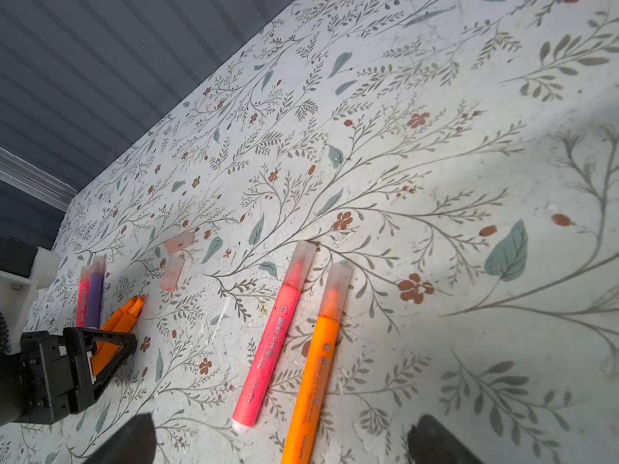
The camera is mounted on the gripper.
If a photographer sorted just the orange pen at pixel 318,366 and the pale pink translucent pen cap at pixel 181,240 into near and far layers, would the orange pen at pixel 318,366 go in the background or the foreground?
the foreground

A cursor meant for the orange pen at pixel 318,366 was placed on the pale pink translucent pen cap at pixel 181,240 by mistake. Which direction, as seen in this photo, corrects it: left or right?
right

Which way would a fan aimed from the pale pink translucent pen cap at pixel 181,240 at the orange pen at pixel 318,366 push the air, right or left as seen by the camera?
right

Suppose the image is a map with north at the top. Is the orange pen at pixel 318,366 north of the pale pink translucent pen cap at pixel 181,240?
no

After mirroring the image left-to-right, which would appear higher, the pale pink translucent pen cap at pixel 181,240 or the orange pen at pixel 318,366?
the pale pink translucent pen cap

